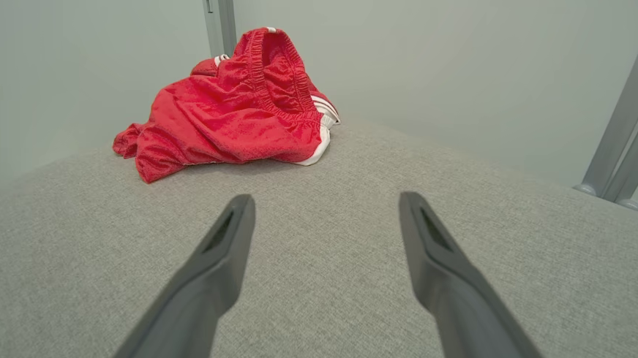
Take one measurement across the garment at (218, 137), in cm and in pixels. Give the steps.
Physical size ≈ 22.4 cm
Endpoints: (152, 181), (309, 78)
Size in pixels = sqrt((309 - 152)^2 + (181 - 78)^2) = 188 px
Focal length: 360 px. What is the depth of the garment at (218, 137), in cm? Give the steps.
Distance from the camera = focal length * physical size / size in pixels = 360 * 22.4 / 188 = 42.9 cm
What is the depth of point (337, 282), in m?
0.250
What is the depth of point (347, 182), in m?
0.356
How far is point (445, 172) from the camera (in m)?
0.382
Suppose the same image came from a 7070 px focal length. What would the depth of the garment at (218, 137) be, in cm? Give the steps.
Distance from the camera = focal length * physical size / size in pixels = 7070 * 22.4 / 188 = 842.4 cm
